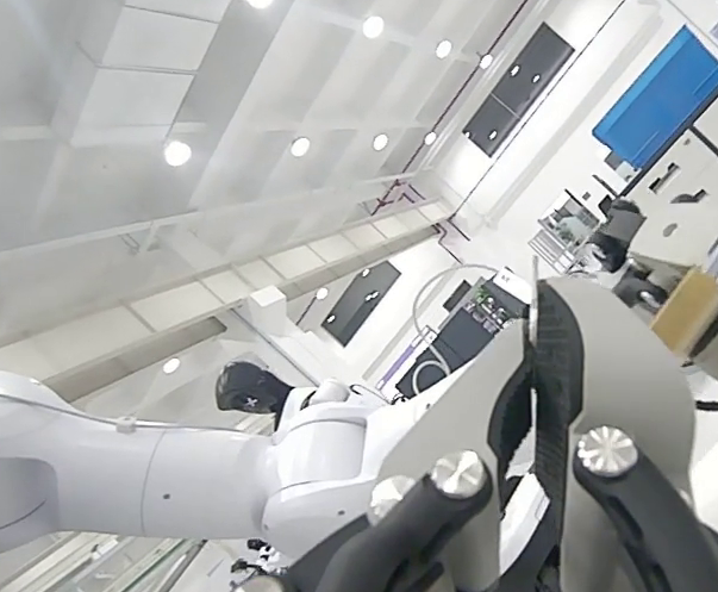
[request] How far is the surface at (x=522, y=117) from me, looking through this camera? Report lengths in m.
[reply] 5.870 metres
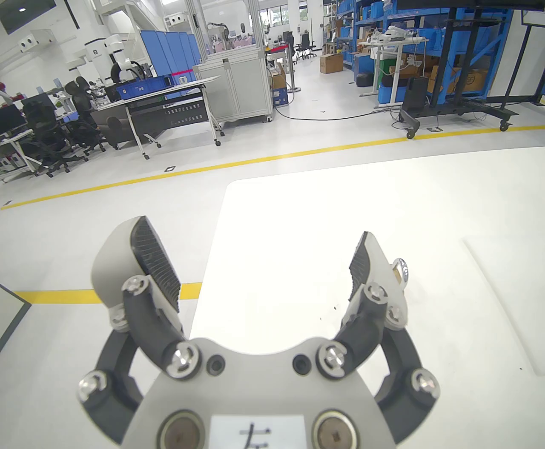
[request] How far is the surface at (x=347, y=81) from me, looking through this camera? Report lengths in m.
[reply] 4.057 metres
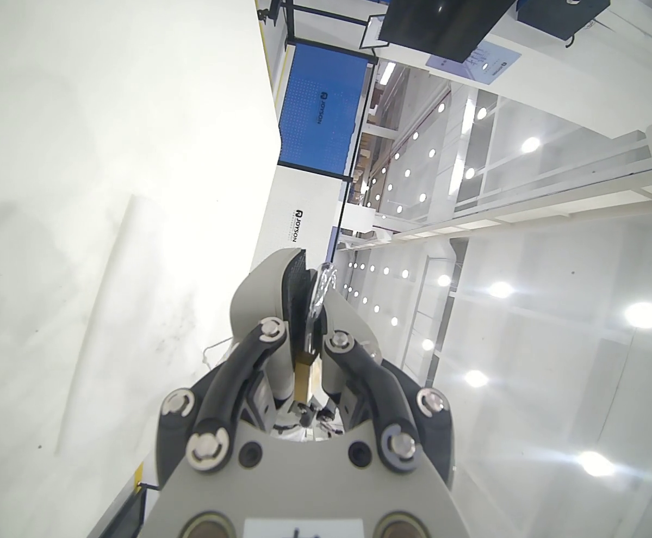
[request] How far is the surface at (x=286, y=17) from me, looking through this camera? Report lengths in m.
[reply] 2.713 metres
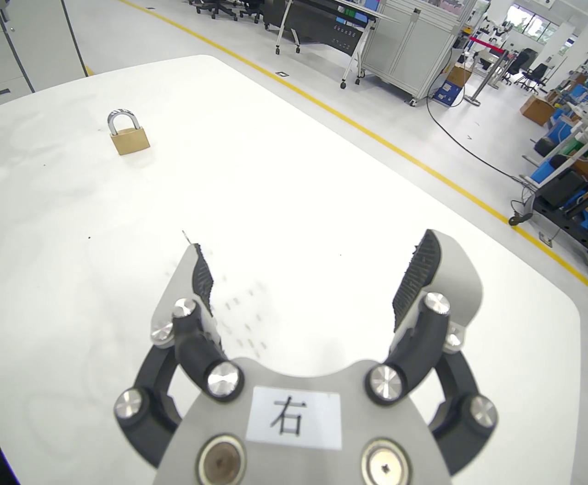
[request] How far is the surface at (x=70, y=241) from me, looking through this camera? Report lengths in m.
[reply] 0.231 metres
